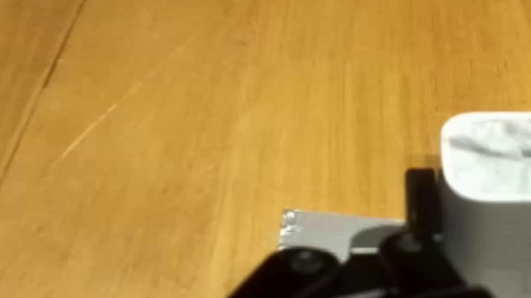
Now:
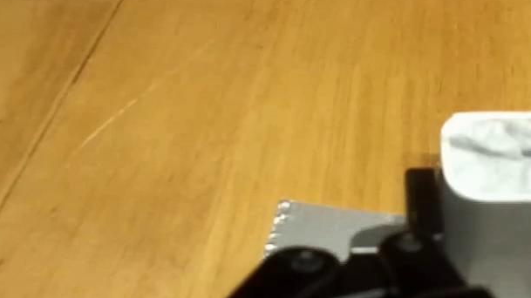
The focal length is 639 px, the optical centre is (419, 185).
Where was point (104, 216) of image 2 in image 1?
[96, 234]
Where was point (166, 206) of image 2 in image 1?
[164, 220]
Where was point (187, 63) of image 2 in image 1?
[167, 62]
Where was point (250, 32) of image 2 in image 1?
[232, 28]
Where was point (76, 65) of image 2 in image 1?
[45, 67]
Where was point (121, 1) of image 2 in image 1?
out of view
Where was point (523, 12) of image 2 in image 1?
[510, 3]
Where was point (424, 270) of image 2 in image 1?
on the gripper
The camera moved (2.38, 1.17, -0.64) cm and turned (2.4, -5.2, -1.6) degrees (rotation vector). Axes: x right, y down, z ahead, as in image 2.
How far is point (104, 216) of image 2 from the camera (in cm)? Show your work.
In image 1: (96, 234)
Lens distortion: small
Without the rotation = (96, 234) rotated by (-2.4, 5.2, 1.6) degrees = (163, 251)
Parallax in x = 163 - 104 = 59 px
Pixels from centre = 163 - 419 = -256 px
Depth = (focal length * move right - pixels from centre * move ahead) / parallax = (639 * 2.38 - (-256) * (-0.64)) / 59 = (1520.82 - 163.84) / 59 = 1356.98 / 59 = 23.0 cm
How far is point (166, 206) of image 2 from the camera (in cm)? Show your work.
In image 1: (164, 220)
Lens distortion: small
Without the rotation = (164, 220) rotated by (-2.4, 5.2, 1.6) degrees = (227, 239)
Parallax in x = 227 - 166 = 61 px
Pixels from centre = 227 - 419 = -192 px
Depth = (focal length * move right - pixels from centre * move ahead) / parallax = (639 * 2.38 - (-192) * (-0.64)) / 61 = (1520.82 - 122.88) / 61 = 1397.94 / 61 = 22.9 cm
